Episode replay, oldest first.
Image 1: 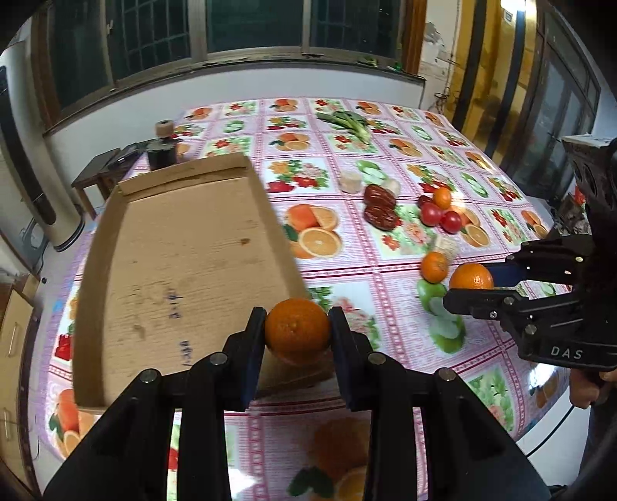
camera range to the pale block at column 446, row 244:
22 cm
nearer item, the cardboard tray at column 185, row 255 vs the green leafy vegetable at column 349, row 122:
The cardboard tray
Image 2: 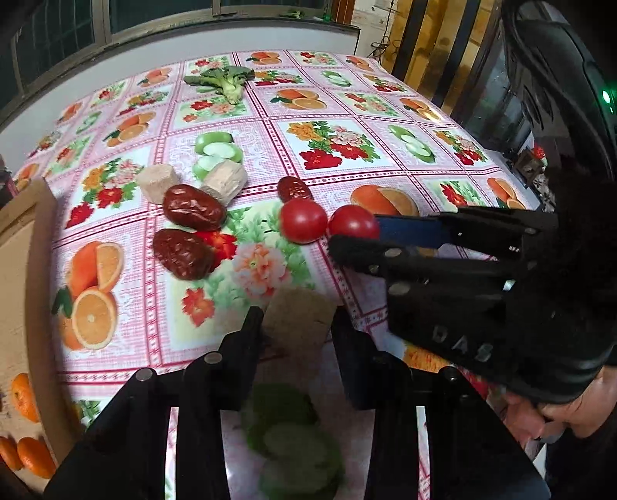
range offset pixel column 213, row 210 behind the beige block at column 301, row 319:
5 cm
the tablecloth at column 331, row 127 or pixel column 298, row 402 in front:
Pixel column 298, row 402
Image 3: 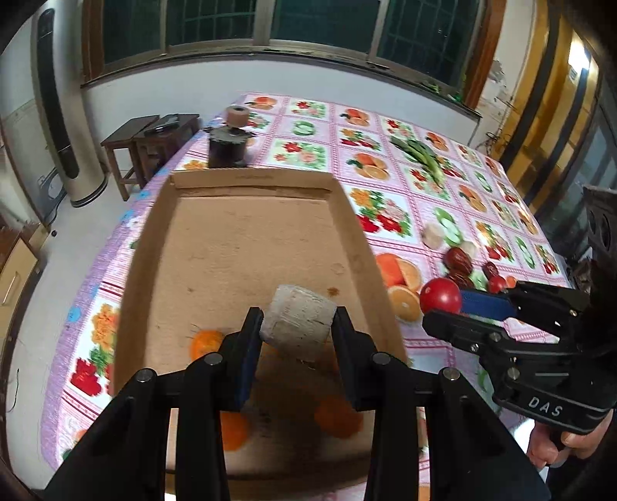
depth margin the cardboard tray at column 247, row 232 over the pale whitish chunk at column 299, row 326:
15 cm
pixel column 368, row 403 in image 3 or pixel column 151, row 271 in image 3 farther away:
Pixel column 151, row 271 in image 3
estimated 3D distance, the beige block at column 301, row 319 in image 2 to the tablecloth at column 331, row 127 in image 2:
24 cm
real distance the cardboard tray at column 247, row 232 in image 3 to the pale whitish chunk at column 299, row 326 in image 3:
17 cm
